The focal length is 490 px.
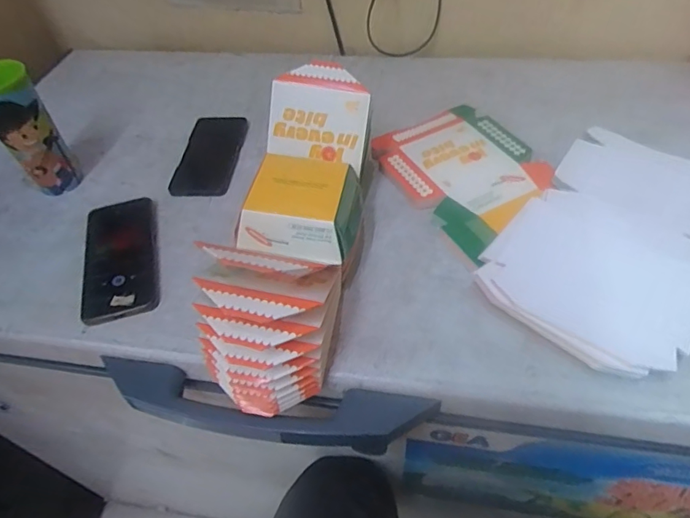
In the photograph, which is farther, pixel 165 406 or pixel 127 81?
pixel 127 81

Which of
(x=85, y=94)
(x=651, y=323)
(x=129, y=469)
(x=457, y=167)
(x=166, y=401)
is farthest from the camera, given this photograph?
(x=129, y=469)

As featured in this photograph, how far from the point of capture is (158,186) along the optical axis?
25.08 inches

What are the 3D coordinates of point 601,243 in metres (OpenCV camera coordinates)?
(0.262, -0.015, 0.497)

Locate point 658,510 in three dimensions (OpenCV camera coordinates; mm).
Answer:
(371, 298, 576)

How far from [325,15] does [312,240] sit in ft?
1.792

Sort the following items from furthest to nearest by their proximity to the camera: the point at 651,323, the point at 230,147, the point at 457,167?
the point at 230,147 → the point at 457,167 → the point at 651,323

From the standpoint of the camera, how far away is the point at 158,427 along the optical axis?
759 mm

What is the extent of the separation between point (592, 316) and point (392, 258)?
20.7cm

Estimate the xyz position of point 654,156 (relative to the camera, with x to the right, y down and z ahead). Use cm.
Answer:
(38.2, -12.6, 60.0)

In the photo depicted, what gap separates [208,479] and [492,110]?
1062 millimetres

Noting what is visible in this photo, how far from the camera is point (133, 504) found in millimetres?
1143

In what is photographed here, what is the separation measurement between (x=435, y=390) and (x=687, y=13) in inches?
27.68

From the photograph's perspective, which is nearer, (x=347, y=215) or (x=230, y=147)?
(x=347, y=215)

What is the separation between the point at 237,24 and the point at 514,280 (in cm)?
71.2

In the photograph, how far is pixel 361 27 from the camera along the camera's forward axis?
0.844m

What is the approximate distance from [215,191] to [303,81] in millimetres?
200

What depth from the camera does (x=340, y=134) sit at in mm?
530

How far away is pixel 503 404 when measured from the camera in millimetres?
440

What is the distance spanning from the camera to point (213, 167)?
65.9 centimetres

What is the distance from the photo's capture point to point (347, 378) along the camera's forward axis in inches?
18.24

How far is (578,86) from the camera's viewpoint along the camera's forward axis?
2.456ft

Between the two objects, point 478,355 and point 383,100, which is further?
point 383,100
